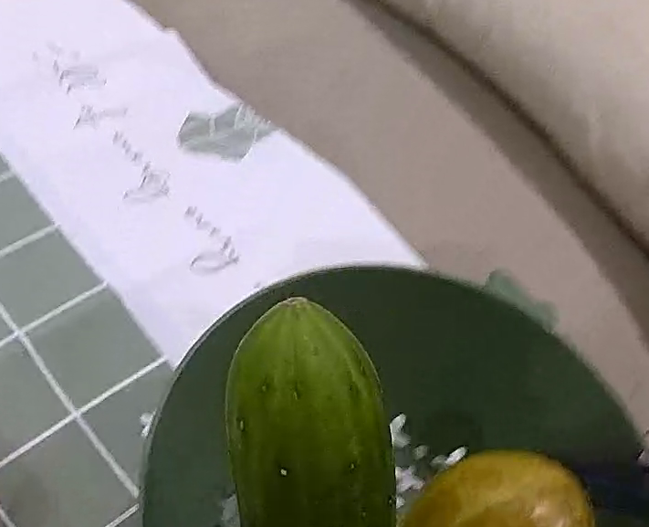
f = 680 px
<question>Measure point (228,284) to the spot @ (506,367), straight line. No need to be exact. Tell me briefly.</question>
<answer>Best guess: 5 inches.</answer>
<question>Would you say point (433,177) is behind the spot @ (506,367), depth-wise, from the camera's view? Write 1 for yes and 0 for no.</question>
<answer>1</answer>
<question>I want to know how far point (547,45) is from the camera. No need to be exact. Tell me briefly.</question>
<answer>18 inches.</answer>
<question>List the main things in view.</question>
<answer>cucumber, yellow-brown rounded object, dark green round dish, white paper with handwriting, grey-green checked surface, beige padded surface</answer>
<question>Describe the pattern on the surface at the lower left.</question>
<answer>It has a grid of thin white lines on a grey-green background.</answer>
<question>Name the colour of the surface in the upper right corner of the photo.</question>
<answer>beige</answer>
